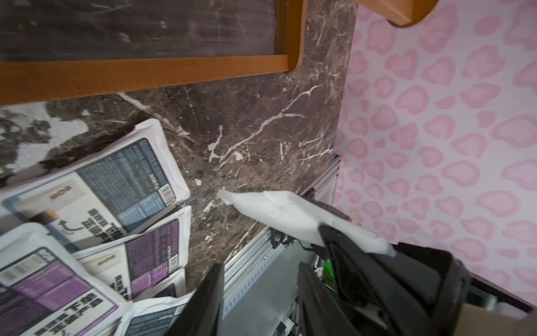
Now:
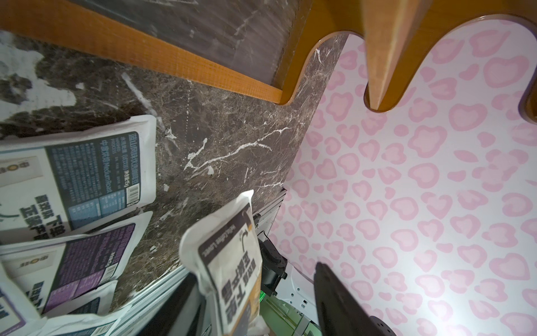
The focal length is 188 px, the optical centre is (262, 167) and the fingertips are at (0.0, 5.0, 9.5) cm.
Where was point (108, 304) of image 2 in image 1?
[183, 288]
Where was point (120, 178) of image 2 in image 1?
[149, 182]
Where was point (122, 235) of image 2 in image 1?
[170, 231]
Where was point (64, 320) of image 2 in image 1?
[148, 302]
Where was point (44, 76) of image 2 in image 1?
[55, 114]
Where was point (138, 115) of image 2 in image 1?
[142, 122]
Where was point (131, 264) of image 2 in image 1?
[192, 254]
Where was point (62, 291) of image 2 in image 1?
[140, 281]
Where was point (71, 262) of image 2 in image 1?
[136, 257]
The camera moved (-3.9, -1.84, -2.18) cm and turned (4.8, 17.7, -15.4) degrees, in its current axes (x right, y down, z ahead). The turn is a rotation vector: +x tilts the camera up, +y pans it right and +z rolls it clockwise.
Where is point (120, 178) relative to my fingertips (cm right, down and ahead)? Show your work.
In image 1: (149, 182)
Lens distortion: small
Corrected for the turn = (149, 182) rotated by (-4.8, -17.7, 15.4) degrees = (45, 155)
Disparity in x = 45 - 120 = -75 px
Pixels from centre = 45 - 262 = -217 px
Depth = (focal length · move right - pixels from centre · move ahead) / disparity = (188 · (-3.9) - (-217) · (-2.18)) / (-75) = (-733.2 - 473.06) / (-75) = -1206.26 / (-75) = 16.1 cm
Right of the camera = (x - centre x) · depth / focal length = (120 - 262) · 16.1 / 188 = -12.2 cm
Down from the camera = (y - centre y) · depth / focal length = (178 - 167) · 16.1 / 188 = 0.9 cm
From the fingertips = (right, down, depth) - fingertips = (-12.2, 0.9, 16.1) - (0.0, 5.0, 9.5) = (-12.2, -4.1, 6.6) cm
Is that point where the fingertips would close? no
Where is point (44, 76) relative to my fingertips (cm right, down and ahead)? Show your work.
In image 1: (55, 114)
Lens distortion: small
Corrected for the turn = (55, 114) rotated by (-4.8, -17.7, 15.4) degrees = (-91, 17)
Disparity in x = -91 - 44 = -135 px
Pixels from centre = -91 - 262 = -353 px
Depth = (focal length · move right - pixels from centre · move ahead) / disparity = (188 · (-3.9) - (-353) · (-2.18)) / (-135) = (-733.2 - 769.54) / (-135) = -1502.74 / (-135) = 11.1 cm
Right of the camera ≈ -12.9 cm
Down from the camera ≈ -5.1 cm
From the fingertips = (right, down, depth) - fingertips = (-12.9, -5.1, 11.1) - (0.0, 5.0, 9.5) = (-12.9, -10.1, 1.6) cm
Is that point where the fingertips would close? no
